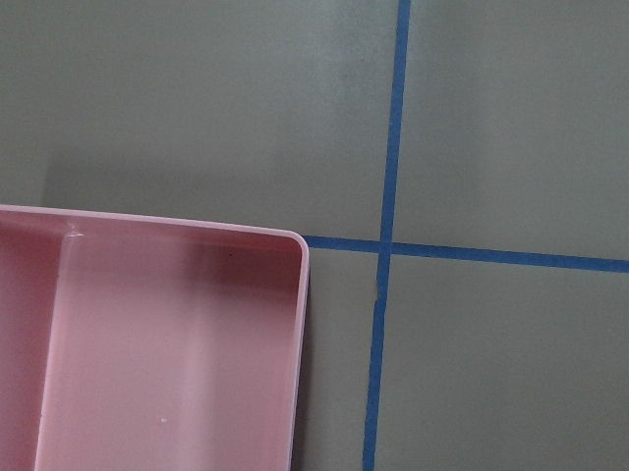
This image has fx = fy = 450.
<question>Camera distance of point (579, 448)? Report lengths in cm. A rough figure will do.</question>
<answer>36 centimetres</answer>
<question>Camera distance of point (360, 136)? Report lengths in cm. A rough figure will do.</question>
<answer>40 centimetres</answer>
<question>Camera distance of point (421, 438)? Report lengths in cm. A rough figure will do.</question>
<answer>37 centimetres</answer>
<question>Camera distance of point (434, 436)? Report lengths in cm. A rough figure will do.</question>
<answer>37 centimetres</answer>
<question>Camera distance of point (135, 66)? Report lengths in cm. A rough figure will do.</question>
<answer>42 centimetres</answer>
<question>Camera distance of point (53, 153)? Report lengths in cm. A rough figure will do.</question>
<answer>42 centimetres</answer>
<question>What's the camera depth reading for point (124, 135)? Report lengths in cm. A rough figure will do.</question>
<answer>41 centimetres</answer>
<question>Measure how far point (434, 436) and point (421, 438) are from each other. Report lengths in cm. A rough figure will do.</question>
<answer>1 centimetre</answer>
